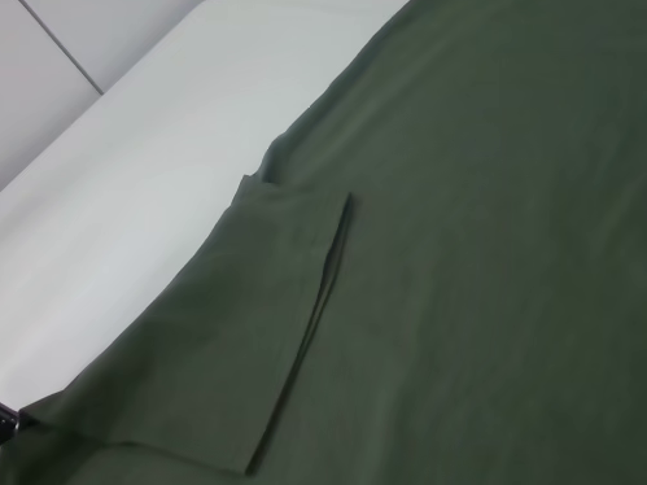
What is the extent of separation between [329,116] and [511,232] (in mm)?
201

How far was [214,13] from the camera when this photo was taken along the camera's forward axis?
793mm

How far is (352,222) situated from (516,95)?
0.123 m

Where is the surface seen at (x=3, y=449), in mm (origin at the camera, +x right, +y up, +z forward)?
(-190, -123, 467)

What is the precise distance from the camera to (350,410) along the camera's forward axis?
377mm

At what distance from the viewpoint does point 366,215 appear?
0.466 meters

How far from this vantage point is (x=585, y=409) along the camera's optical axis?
12.50 inches

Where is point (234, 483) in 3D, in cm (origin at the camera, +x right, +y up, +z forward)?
(-4.4, -11.8, 38.3)

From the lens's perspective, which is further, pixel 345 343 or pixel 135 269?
pixel 135 269

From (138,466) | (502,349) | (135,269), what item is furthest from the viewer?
(135,269)

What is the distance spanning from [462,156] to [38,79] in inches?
19.71

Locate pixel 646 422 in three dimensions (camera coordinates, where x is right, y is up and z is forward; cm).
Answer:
(12.3, -6.9, 30.2)

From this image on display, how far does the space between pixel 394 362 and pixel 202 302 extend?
0.486 feet

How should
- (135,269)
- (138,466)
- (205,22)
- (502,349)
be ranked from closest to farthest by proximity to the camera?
(502,349) → (138,466) → (135,269) → (205,22)

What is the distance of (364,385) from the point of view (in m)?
0.382

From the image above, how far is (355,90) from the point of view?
0.563 m

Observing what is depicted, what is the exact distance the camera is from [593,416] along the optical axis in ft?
1.029

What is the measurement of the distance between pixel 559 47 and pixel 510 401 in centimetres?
24.1

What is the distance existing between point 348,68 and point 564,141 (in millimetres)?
207

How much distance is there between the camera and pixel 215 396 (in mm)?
426

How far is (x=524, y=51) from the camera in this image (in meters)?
0.493

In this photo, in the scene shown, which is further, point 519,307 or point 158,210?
point 158,210
